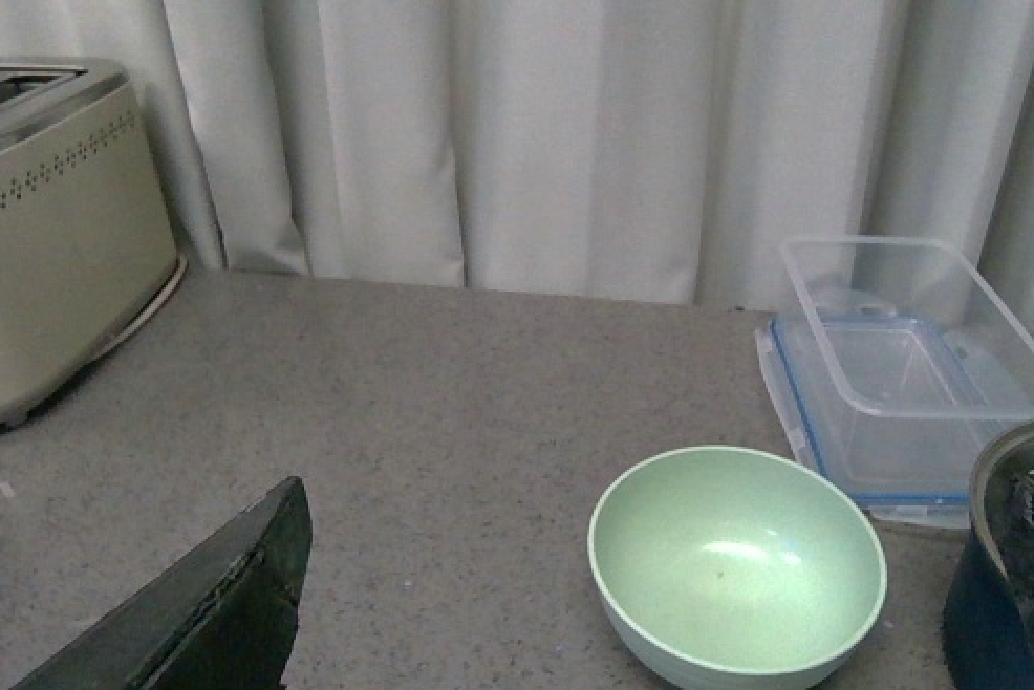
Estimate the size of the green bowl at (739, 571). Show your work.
Actual size ≈ 13.2 cm
Opposite edges: (634, 468), (834, 668)
Size in the image = √((834 - 634)² + (668 - 468)²) = 283 px
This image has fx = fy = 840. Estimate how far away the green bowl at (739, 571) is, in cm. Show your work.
Distance = focal length · actual size / size in the image = 840 · 13.2 / 283 = 39.2 cm
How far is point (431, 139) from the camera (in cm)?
62.7
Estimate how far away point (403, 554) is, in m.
0.45
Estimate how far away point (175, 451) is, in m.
0.53
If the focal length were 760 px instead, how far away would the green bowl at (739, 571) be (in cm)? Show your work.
Distance = focal length · actual size / size in the image = 760 · 13.2 / 283 = 35.4 cm
